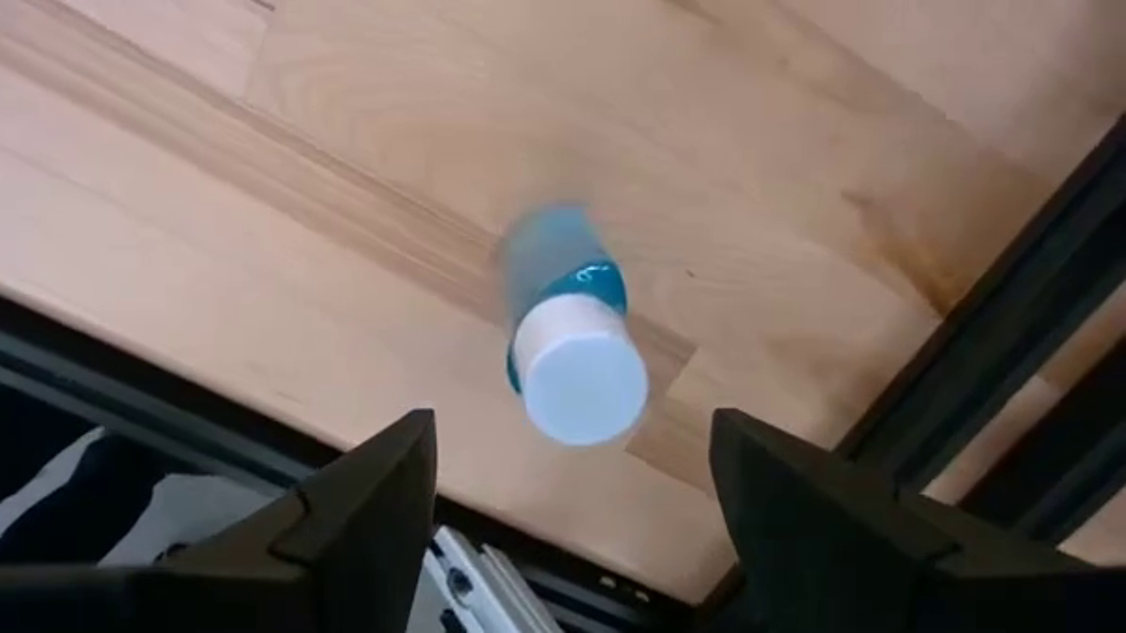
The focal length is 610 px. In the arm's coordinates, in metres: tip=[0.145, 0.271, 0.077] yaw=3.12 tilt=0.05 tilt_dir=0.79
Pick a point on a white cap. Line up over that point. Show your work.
White cap: at (577, 362)
Going straight down, the gripper lands at: (582, 437)
Offset right in the image ~ -0.001 m
Offset up in the image ~ 0.014 m
Image right, in the arm's axes = (cos(yaw), sin(yaw)) = (cos(3.12), sin(3.12)) = (-1.000, 0.022)
Image up, in the arm's axes = (-sin(yaw), cos(yaw)) = (-0.022, -1.000)
Move = offset right * image right + offset up * image up = -0.001 * (-1.000, 0.022) + 0.014 * (-0.022, -1.000) = (0.001, -0.014) m
New position = tip + move = (0.145, 0.271) + (0.001, -0.014) = (0.146, 0.257) m
Length of the move = sqrt(0.001**2 + (-0.014)**2) = 0.014 m
Already lined up (within 0.02 m)? 0.014 < 0.02, so yes
